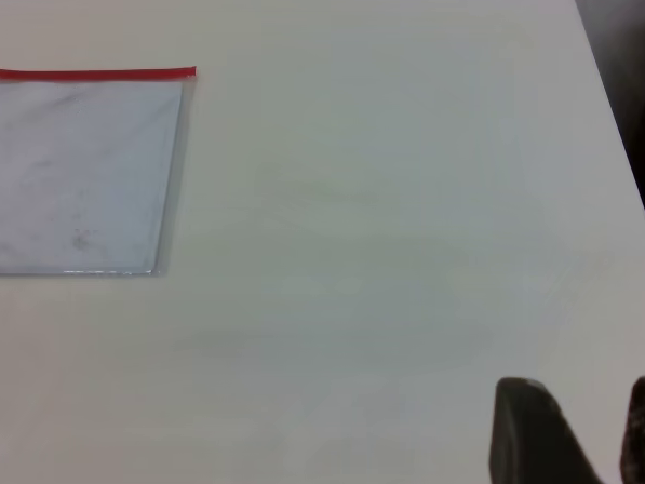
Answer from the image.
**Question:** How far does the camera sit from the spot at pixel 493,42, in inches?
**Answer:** Roughly 26.8 inches from the viewpoint.

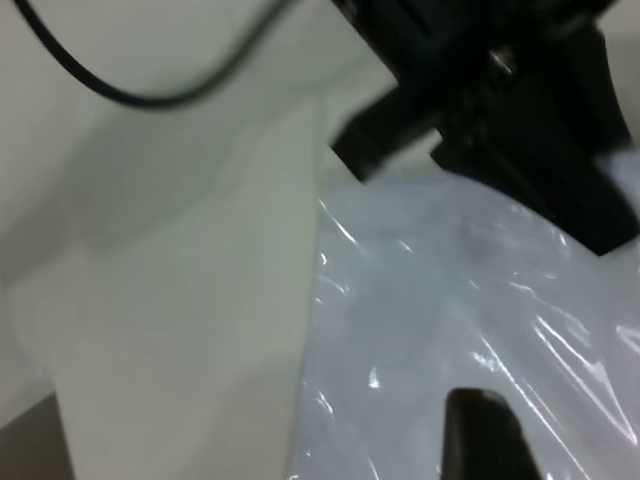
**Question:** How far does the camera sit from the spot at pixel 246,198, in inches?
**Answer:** Roughly 20.0 inches from the viewpoint.

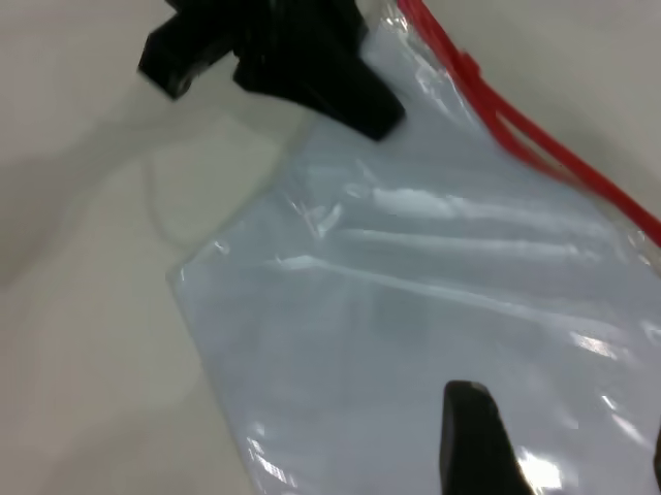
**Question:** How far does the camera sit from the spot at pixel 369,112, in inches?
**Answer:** Roughly 15.0 inches from the viewpoint.

